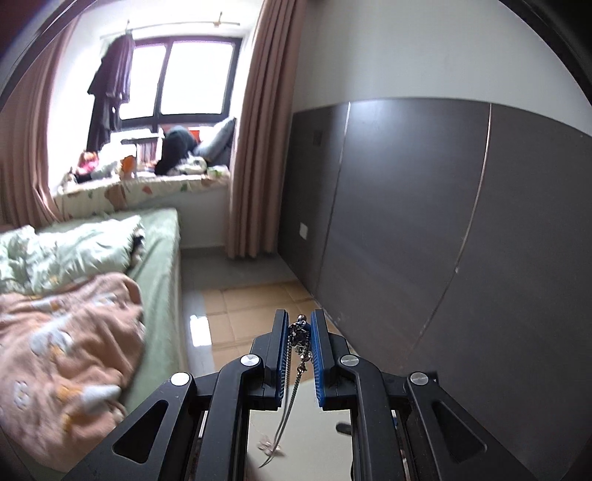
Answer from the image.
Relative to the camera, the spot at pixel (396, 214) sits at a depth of 81.1cm.
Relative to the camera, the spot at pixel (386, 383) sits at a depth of 6.6cm.
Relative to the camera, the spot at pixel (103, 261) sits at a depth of 57.7cm.
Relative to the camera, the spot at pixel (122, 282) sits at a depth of 53.3cm.
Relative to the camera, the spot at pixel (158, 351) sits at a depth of 44.8cm.
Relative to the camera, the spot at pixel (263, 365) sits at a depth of 7.6cm.
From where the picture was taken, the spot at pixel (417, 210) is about 71.8cm away.
